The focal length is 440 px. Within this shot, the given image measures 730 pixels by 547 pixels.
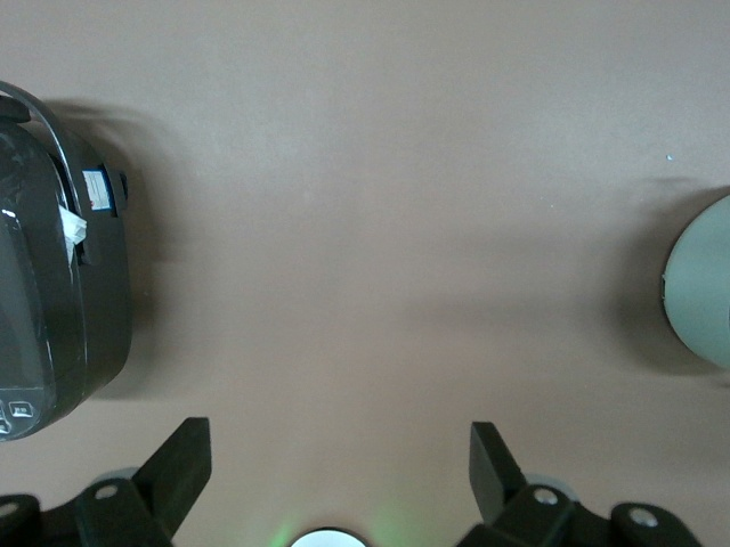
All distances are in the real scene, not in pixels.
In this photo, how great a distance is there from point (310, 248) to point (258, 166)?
0.421ft

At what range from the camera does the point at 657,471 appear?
2.188ft

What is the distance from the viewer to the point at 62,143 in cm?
45.4

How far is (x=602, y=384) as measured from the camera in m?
0.641

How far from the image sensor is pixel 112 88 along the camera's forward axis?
566 millimetres

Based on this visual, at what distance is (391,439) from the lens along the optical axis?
66.6 cm

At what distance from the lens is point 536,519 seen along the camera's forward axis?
0.317 feet

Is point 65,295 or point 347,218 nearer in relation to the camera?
point 65,295

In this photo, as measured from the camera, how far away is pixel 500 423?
2.152ft

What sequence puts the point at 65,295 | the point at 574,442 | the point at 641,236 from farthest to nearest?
the point at 574,442, the point at 641,236, the point at 65,295

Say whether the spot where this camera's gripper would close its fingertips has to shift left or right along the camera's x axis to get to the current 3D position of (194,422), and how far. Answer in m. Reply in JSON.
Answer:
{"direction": "left", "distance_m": 0.046}

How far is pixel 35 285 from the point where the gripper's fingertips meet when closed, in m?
0.409

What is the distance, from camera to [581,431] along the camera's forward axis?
657mm

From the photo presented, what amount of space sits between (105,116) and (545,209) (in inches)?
23.38

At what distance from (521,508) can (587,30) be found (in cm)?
61.7

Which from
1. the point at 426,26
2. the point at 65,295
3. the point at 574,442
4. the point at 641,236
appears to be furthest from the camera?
the point at 574,442

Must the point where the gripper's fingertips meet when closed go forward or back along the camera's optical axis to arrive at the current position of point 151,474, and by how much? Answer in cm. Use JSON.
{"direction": "back", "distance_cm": 4.9}

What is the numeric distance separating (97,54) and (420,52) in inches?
16.15

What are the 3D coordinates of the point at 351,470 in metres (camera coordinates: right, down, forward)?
(-0.026, 0.295, 0.678)

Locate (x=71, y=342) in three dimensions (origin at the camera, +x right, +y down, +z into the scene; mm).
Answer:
(-316, 68, 466)

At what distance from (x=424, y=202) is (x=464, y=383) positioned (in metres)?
0.269

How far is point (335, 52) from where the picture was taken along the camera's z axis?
1.813 ft

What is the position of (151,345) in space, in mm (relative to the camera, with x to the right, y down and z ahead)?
(-317, 99, 642)

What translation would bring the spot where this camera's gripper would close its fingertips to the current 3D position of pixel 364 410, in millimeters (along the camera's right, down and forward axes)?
(4, 135, 493)

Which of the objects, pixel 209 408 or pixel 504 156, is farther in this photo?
pixel 209 408

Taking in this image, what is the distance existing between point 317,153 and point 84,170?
268 mm

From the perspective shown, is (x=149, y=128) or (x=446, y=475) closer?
(x=149, y=128)
